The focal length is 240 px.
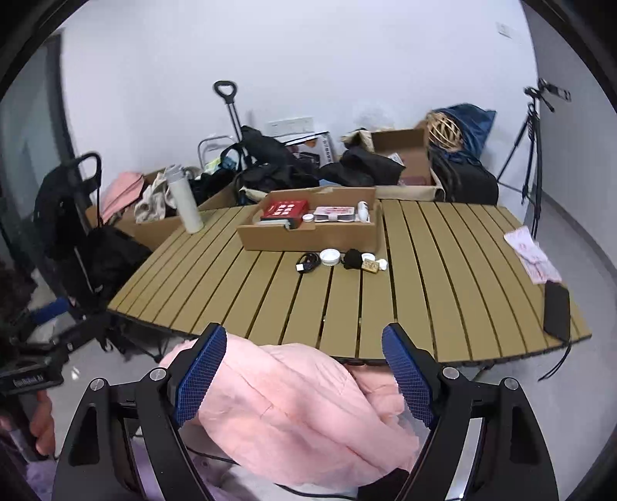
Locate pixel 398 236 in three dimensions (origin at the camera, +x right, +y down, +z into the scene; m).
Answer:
(0.221, -0.061, 0.526)

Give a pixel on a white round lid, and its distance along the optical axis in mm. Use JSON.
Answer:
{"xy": [329, 256], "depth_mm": 475}

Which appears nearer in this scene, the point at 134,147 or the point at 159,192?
the point at 159,192

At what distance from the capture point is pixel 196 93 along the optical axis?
1.03m

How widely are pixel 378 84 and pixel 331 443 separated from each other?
1264 millimetres

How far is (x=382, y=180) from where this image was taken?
27.21 inches

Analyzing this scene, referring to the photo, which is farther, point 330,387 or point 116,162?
point 116,162

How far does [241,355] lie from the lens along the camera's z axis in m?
0.22

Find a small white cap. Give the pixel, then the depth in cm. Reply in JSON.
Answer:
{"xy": [382, 263], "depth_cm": 44.9}

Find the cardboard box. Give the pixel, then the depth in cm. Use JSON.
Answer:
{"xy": [308, 235], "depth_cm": 49.7}

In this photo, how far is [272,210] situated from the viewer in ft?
2.11

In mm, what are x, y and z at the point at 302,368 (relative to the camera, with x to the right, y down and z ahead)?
(-1, 118, 243)

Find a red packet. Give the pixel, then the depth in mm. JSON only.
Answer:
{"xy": [287, 209], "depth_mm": 639}

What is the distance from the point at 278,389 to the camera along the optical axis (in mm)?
197

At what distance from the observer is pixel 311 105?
1.00 meters

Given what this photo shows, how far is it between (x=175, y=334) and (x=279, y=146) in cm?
90.7

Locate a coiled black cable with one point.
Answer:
(307, 264)

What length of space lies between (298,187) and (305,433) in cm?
81.0

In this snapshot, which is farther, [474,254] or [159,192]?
[159,192]

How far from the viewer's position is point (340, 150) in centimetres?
111.5

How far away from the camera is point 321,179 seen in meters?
1.00

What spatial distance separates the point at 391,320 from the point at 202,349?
0.32 metres
